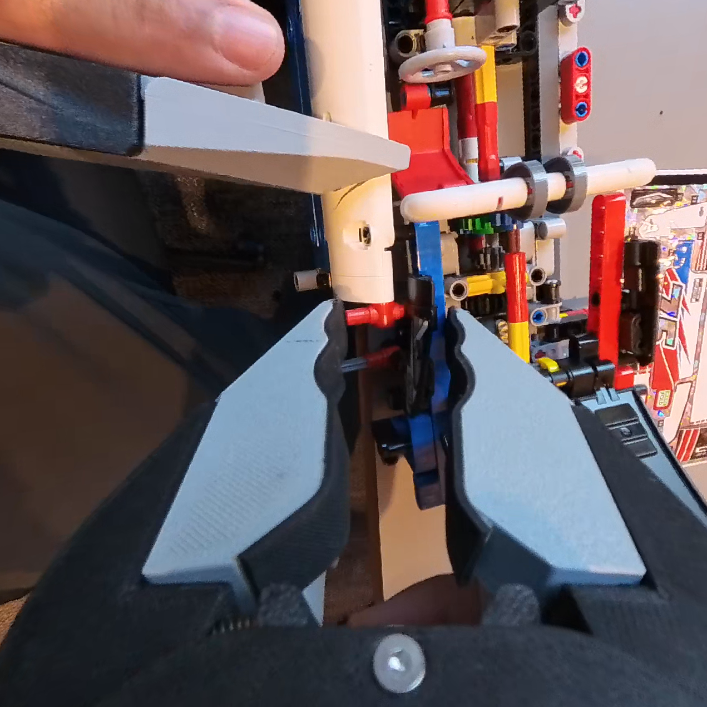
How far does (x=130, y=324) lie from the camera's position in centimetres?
30.6

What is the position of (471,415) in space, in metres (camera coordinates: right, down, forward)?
(0.025, 0.013, 0.089)

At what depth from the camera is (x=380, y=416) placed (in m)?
0.178

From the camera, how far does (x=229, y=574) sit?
64 mm

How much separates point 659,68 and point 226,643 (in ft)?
0.800

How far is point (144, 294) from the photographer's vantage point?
0.365m

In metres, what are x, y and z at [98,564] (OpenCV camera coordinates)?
(-0.035, 0.030, 0.067)

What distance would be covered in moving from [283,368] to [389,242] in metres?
0.054

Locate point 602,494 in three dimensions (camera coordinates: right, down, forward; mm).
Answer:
(42, 24, 71)

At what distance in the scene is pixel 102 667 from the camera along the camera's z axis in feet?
0.183

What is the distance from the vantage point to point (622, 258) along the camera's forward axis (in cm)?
14.3

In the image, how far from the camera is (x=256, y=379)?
10.3cm

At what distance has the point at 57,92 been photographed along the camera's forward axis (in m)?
0.088

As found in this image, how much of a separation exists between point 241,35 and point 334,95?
3.2cm

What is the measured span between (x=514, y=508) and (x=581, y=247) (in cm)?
16.5

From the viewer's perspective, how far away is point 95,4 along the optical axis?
8.8 centimetres

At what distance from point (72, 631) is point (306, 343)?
2.74 inches
